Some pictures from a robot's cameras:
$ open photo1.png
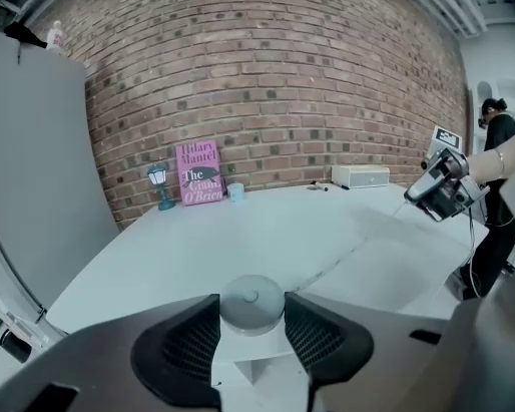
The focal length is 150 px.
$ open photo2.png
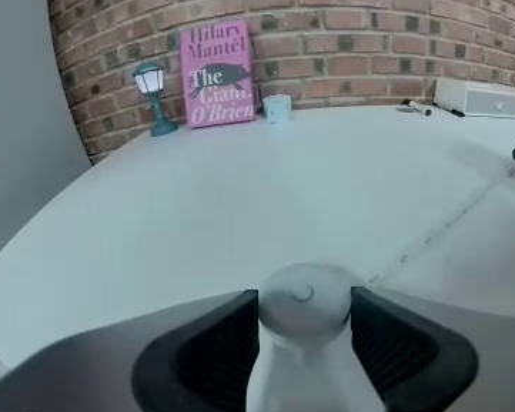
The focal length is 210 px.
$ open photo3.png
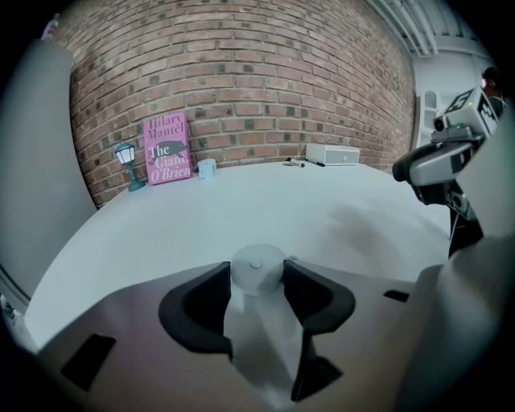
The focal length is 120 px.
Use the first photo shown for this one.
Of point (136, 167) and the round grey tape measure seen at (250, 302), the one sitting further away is point (136, 167).
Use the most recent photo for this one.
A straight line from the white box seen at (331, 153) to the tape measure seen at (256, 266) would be 539 mm long.
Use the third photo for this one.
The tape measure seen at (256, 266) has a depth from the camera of 100 mm.
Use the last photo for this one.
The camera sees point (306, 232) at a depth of 161 mm.
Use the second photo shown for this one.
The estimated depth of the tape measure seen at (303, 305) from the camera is 100 mm.
